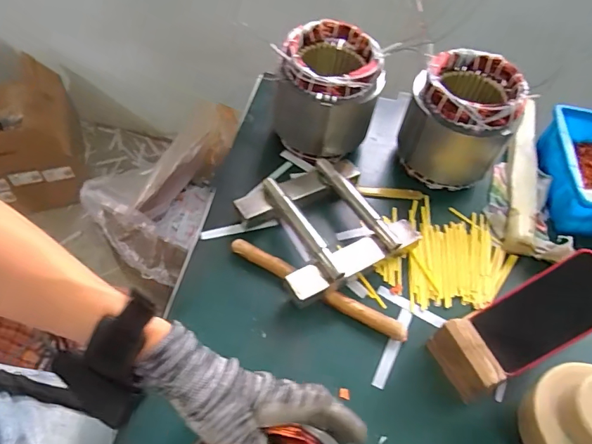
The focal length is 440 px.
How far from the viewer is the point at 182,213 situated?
1258mm

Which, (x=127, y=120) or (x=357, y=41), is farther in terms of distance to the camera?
(x=127, y=120)

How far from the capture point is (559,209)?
2.192 ft

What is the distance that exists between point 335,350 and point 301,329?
1.92 inches

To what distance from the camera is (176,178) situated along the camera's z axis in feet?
3.66

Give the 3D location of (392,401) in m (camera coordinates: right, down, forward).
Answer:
(0.113, 0.209, 0.517)

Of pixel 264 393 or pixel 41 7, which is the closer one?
pixel 264 393

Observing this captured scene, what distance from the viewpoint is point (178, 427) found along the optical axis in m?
0.46

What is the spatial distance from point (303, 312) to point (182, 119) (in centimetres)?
118.8

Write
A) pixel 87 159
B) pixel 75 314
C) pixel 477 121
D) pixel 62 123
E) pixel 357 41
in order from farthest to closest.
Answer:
pixel 87 159, pixel 62 123, pixel 357 41, pixel 477 121, pixel 75 314

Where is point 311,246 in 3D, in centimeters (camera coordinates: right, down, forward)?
(1.9, 3.2, 56.2)

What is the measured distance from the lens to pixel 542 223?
26.44 inches

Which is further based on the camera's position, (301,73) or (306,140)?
(306,140)

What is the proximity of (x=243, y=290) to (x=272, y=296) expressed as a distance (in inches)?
1.56

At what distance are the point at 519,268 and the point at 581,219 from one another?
0.11 metres

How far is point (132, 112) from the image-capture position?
158.0 cm

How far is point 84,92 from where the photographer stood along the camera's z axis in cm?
156.2

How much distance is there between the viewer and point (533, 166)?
0.70m

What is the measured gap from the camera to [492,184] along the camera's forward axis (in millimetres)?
712

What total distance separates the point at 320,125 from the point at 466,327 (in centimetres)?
33.9

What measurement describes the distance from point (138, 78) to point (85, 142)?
0.32m

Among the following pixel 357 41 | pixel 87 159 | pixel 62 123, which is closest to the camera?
pixel 357 41

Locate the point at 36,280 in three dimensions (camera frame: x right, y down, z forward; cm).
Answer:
(-17.3, 3.9, 29.6)
